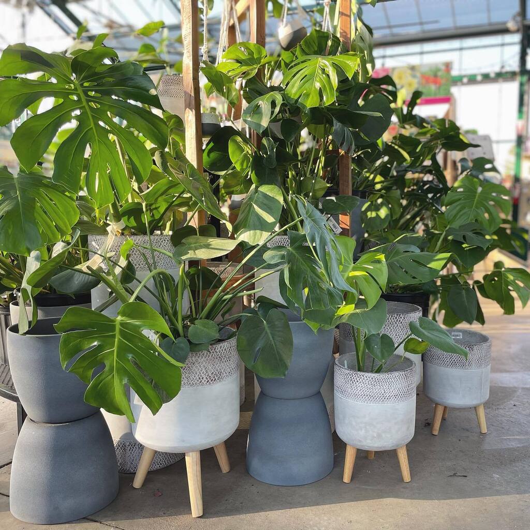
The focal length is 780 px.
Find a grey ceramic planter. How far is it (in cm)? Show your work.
Pixel: (294, 416)
Endpoints: (280, 485), (310, 329)
Size in pixels = sqrt((310 - 280)^2 + (485 - 329)^2) = 159 px
True size ≈ 51.8 cm
Distance from the camera = focal length * true size / size in pixels = 780 * 51.8 / 159 = 254.1 cm
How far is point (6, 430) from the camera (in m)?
3.03
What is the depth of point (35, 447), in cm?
233.9
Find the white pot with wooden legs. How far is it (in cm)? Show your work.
Pixel: (193, 416)
Endpoints: (140, 486), (233, 337)
Size in pixels = sqrt((233 - 140)^2 + (486 - 337)^2) = 176 px
True size ≈ 52.8 cm
Distance from the camera = focal length * true size / size in pixels = 780 * 52.8 / 176 = 234.0 cm
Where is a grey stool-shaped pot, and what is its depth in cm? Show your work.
Pixel: (57, 436)
Endpoints: (36, 324), (72, 520)
Size in pixels = sqrt((72 - 36)^2 + (520 - 324)^2) = 199 px
True size ≈ 59.5 cm
Distance from the camera = focal length * true size / size in pixels = 780 * 59.5 / 199 = 233.2 cm
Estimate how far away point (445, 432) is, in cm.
297.7
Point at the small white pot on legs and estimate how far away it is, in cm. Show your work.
Pixel: (374, 410)
Endpoints: (370, 361), (404, 481)
Size in pixels = sqrt((404 - 370)^2 + (481 - 361)^2) = 125 px
True size ≈ 39.4 cm
Distance from the camera = focal length * true size / size in pixels = 780 * 39.4 / 125 = 245.9 cm
